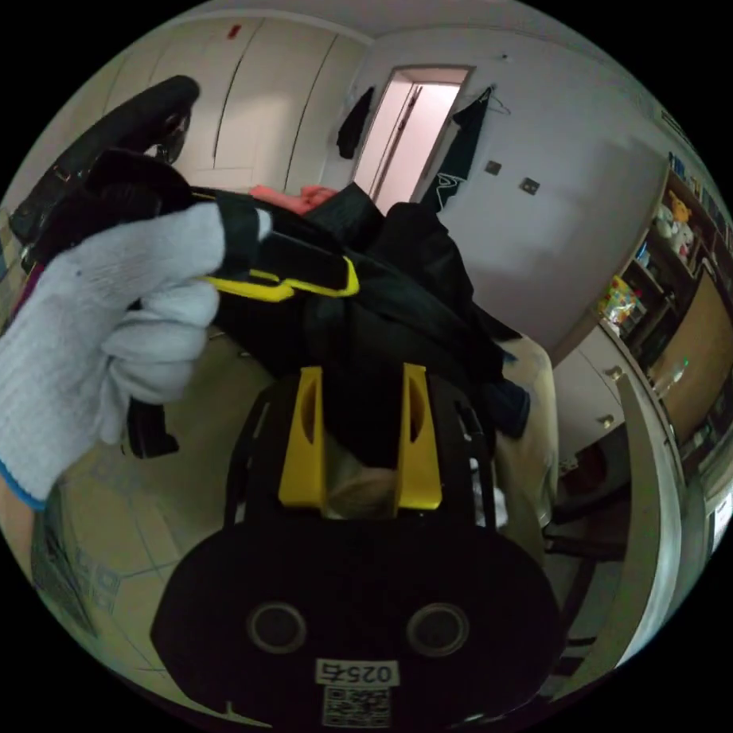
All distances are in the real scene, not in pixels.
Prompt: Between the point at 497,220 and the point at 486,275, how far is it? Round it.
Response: 42 centimetres.

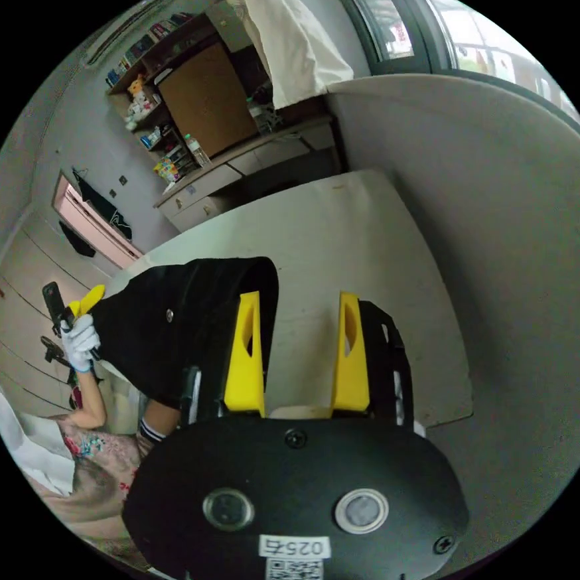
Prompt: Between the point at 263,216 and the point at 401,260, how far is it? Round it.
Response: 29 centimetres.

